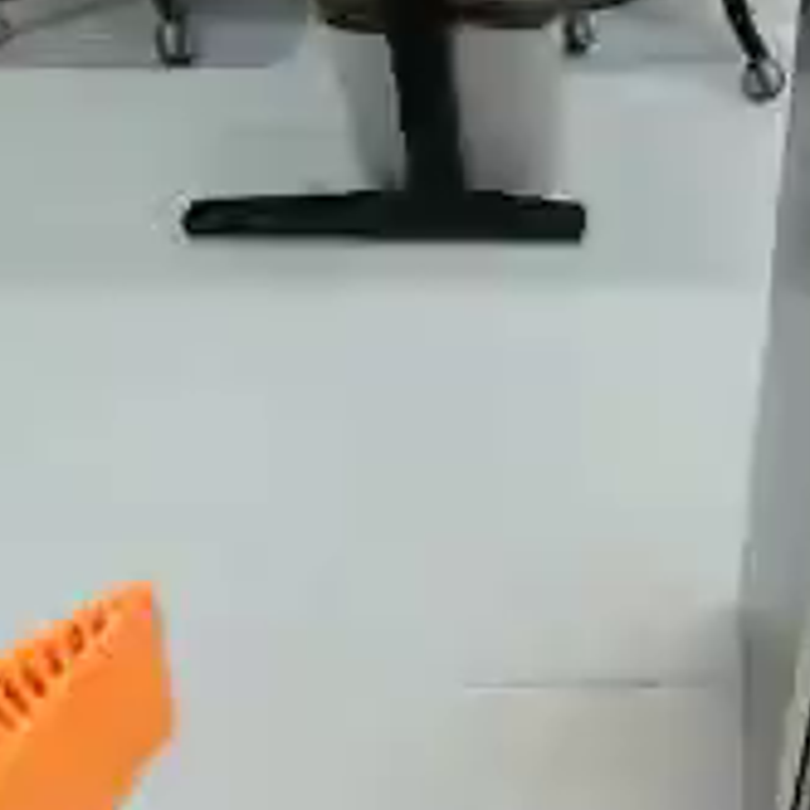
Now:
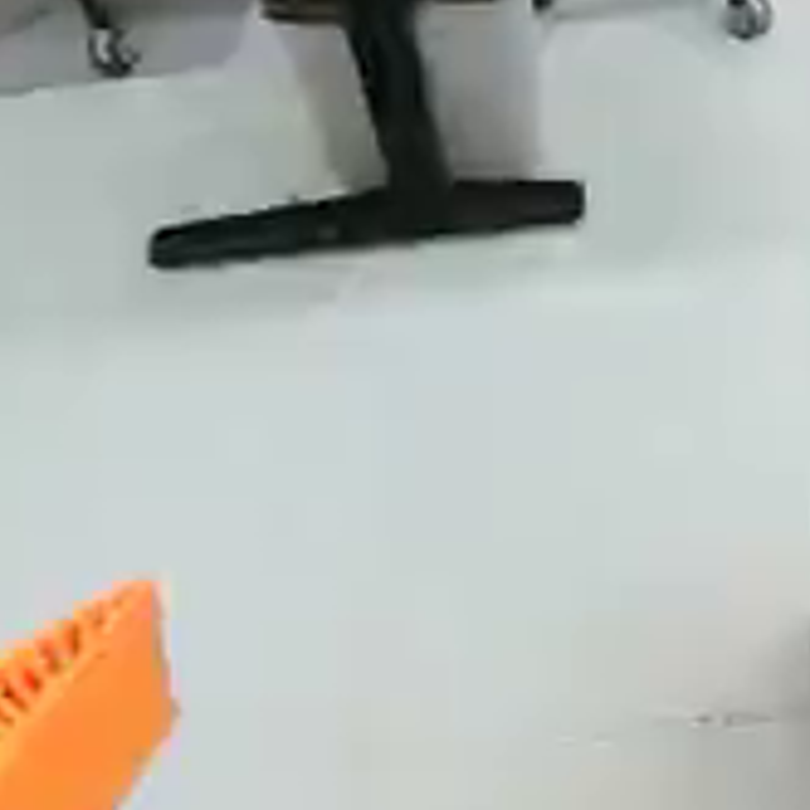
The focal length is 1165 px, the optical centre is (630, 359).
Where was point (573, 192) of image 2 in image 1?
[577, 214]
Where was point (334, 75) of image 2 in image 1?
[373, 83]
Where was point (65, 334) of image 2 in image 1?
[98, 281]
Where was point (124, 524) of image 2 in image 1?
[125, 450]
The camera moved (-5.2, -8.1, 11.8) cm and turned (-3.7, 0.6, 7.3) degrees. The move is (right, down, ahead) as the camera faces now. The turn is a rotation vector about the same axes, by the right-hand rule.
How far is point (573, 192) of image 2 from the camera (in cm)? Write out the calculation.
Same point in image 1: (577, 214)
Lens distortion: small
With the camera's turn undone = (577, 214) rotated by (3.7, -0.6, -7.3) degrees = (541, 146)
Shift in y = 146 − 192 = -46 px
Pixels from centre = 146 − 359 = -213 px
Depth = (focal length × move down − pixels from centre × move ahead) / shift = (1165 × (-8.1) − (-213) × 11.8) / (-46) = (-9436.5 − (-2513.4)) / (-46) = -6923.1 / (-46) = 150.5 cm
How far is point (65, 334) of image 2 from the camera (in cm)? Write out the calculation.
Same point in image 1: (98, 281)
Lens distortion: small
With the camera's turn undone = (98, 281) rotated by (3.7, -0.6, -7.3) degrees = (70, 275)
Shift in y = 275 − 334 = -59 px
Pixels from centre = 275 − 359 = -84 px
Depth = (focal length × move down − pixels from centre × move ahead) / shift = (1165 × (-8.1) − (-84) × 11.8) / (-59) = (-9436.5 − (-991.2)) / (-59) = -8445.3 / (-59) = 143.1 cm
